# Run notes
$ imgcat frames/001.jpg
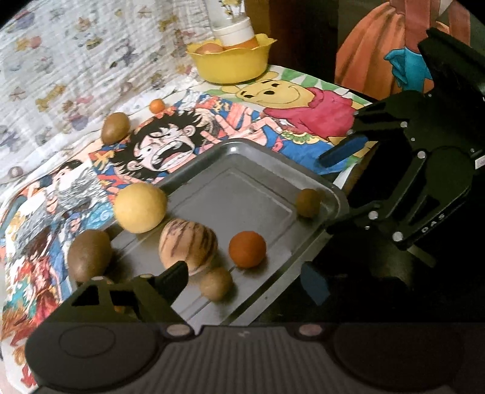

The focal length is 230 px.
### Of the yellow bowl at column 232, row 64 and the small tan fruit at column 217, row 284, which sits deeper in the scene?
yellow bowl

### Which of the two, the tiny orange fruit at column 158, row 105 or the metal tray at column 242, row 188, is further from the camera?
tiny orange fruit

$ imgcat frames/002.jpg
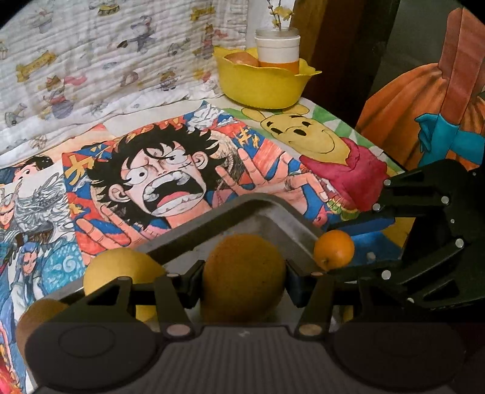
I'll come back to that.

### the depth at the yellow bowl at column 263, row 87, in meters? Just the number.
0.353

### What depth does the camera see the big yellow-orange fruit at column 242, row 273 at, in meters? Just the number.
0.122

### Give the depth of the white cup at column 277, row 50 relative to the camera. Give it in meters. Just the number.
0.313

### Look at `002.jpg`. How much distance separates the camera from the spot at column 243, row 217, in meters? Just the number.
0.228

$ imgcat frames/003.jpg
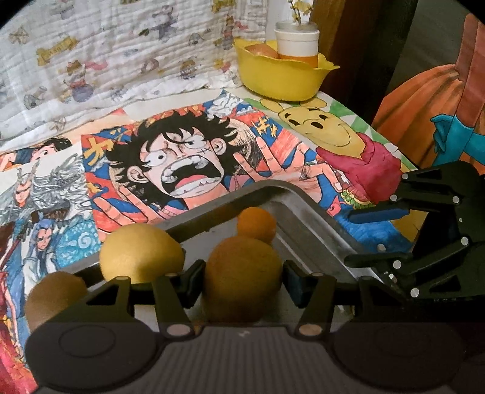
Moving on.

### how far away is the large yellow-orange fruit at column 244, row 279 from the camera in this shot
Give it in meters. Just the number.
0.127

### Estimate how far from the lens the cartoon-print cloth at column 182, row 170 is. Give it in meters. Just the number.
0.253

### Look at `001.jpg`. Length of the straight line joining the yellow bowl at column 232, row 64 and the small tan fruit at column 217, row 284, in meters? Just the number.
0.438

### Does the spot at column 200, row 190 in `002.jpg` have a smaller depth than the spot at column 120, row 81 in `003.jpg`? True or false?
true

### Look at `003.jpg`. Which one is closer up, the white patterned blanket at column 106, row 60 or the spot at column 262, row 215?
spot at column 262, row 215

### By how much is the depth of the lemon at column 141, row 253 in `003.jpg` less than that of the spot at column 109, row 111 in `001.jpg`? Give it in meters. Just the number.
0.269

